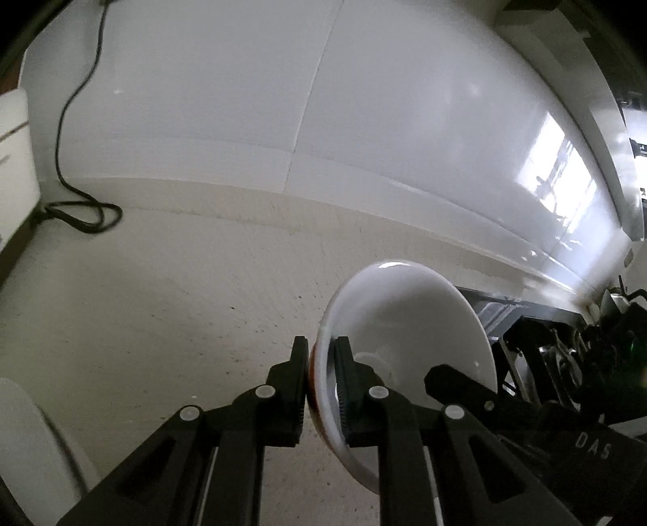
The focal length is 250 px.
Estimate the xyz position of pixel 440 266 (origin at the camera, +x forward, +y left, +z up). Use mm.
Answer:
(361, -187, 17)

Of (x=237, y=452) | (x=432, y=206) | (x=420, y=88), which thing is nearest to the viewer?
(x=237, y=452)

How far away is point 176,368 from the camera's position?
5.93 inches

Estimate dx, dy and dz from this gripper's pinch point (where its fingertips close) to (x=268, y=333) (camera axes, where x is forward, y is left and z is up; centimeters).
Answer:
(6.8, 4.3, -1.1)

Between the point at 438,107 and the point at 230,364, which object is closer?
the point at 230,364

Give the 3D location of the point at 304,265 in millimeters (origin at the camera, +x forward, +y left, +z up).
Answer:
(270, 18, 12)

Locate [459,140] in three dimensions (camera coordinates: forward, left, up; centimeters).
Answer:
(25.2, -17.9, 17.7)

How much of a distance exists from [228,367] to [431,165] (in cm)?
31.8

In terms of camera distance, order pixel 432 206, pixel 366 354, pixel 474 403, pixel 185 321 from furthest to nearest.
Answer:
pixel 432 206, pixel 185 321, pixel 366 354, pixel 474 403

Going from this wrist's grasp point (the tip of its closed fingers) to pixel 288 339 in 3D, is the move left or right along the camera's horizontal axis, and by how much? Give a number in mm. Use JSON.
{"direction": "left", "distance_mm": 26}

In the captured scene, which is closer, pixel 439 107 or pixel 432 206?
pixel 439 107

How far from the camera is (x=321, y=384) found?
3.18 inches

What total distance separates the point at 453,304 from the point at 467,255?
0.298 meters

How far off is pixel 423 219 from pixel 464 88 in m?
0.200

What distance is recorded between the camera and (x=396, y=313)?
0.140 m

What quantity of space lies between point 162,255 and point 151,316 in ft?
0.251

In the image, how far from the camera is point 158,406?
0.413ft

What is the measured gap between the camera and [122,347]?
14.3 centimetres

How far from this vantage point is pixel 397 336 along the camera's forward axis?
14.5cm

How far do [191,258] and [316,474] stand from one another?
22.1 centimetres

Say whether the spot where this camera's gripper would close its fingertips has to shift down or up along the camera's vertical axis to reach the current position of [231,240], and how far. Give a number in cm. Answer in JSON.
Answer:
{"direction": "up", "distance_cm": 7.6}

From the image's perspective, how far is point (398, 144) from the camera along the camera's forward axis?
25.9cm

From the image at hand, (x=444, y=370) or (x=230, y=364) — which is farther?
(x=230, y=364)

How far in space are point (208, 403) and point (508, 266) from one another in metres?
0.532

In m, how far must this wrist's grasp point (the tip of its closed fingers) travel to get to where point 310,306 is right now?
0.101

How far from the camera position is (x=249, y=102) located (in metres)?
0.212

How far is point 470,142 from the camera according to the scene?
25.3cm
